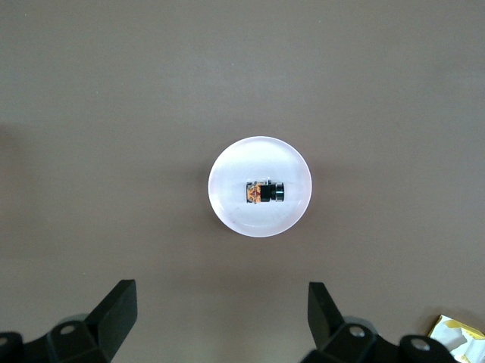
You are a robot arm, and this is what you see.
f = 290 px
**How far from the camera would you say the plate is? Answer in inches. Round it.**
Around 21 in

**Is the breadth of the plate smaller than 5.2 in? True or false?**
False

